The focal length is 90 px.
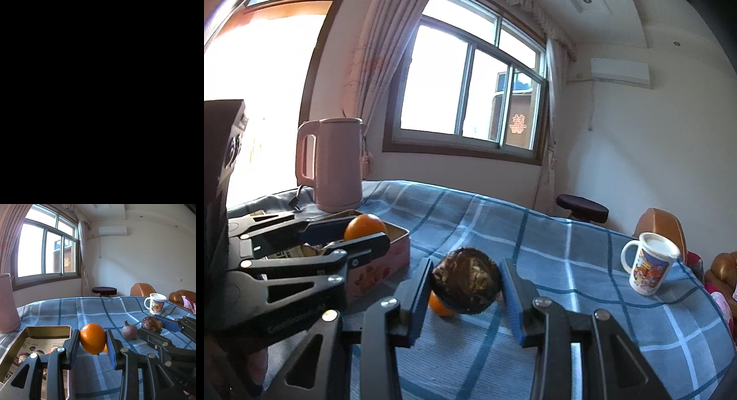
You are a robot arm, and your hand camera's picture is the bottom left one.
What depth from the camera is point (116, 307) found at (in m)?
0.45

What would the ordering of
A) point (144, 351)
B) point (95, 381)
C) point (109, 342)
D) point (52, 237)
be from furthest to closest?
point (52, 237)
point (144, 351)
point (95, 381)
point (109, 342)

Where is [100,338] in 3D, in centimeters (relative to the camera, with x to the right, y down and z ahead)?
(0.3, 4.2, 10.0)

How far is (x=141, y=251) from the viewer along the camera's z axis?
6.748ft

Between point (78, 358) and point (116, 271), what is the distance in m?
2.51

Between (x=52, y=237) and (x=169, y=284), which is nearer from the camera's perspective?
(x=52, y=237)

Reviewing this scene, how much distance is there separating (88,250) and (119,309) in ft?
8.41

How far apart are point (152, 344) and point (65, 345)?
0.10 meters

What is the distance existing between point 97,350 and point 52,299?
405 millimetres

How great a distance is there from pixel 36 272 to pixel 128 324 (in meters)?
1.47

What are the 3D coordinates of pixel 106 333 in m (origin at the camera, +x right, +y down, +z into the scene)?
(0.011, 0.039, 0.108)

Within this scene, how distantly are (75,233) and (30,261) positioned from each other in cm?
166.4

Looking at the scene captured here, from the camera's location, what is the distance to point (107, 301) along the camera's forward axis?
0.46 meters

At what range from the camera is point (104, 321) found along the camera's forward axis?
350 millimetres

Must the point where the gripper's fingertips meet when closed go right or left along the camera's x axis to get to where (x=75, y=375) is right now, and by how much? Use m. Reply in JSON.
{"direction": "left", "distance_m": 0.031}

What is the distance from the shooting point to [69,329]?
0.774 ft

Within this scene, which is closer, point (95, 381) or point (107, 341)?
point (107, 341)

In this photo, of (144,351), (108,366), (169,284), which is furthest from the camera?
(169,284)

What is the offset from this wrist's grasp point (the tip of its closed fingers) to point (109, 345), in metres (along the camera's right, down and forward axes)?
(0.022, 0.001, -0.042)

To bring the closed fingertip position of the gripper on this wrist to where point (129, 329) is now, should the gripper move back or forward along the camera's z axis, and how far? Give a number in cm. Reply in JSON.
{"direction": "forward", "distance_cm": 11.3}

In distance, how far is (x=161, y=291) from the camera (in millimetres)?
2180

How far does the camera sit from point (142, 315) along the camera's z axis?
0.41m

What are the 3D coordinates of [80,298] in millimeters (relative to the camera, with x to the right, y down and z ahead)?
(-87, -20, 458)

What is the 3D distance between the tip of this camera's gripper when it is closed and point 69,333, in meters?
0.14

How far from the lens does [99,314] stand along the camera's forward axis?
39.1cm

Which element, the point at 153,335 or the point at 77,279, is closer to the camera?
the point at 153,335

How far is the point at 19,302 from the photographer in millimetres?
825
